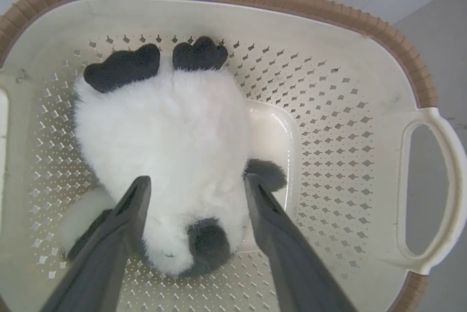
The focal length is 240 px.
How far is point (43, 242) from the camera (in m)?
0.17
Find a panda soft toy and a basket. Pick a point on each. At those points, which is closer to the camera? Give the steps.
Panda soft toy: pixel (161, 112), depth ≈ 16.4 cm
Basket: pixel (329, 71), depth ≈ 21.3 cm
Comparison: 16.4 < 21.3
Answer: panda soft toy
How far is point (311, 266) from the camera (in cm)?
6.0
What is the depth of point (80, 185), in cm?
21.8
